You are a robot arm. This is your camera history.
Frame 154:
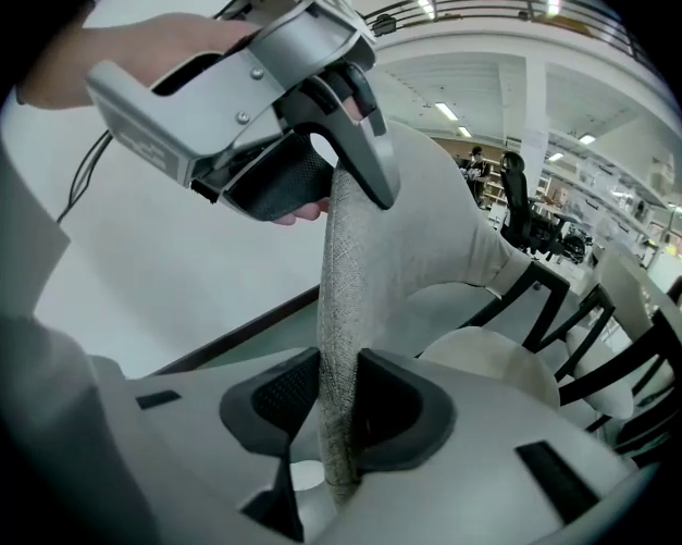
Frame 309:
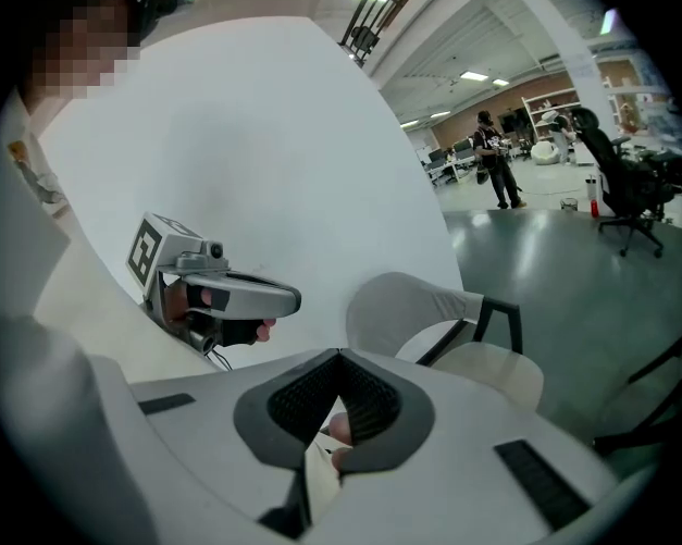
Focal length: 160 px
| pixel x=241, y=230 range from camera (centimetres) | 47.5 |
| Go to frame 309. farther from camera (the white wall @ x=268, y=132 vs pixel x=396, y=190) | pixel x=396, y=190 |
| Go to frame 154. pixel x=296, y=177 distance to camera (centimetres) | 11.1 |
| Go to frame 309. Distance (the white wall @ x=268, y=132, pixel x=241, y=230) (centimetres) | 34.0 |
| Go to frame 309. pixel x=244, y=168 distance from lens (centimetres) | 43.0 |
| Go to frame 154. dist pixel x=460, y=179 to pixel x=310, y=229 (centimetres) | 65.9 |
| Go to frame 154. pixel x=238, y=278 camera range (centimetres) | 64.2 |
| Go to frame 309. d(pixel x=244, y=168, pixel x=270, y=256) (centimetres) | 30.2 |
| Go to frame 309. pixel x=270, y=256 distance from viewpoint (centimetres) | 52.2 |
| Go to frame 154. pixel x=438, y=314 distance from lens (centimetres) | 90.0 |
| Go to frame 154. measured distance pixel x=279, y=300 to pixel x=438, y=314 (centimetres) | 92.0 |
